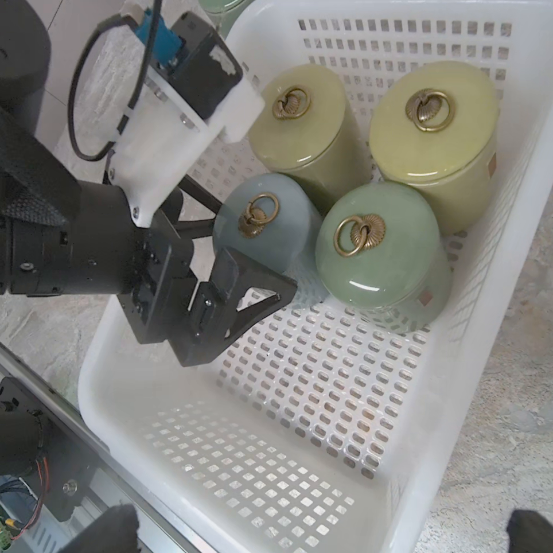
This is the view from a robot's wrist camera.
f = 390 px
Prompt: A sideways reach starts at the green jar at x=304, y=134 and ends at the green canister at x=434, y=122. Which image direction is that, right or left?
Response: right

Prompt: To help someone find the green canister, should I tell them to look left of the green jar in the image?
Response: no

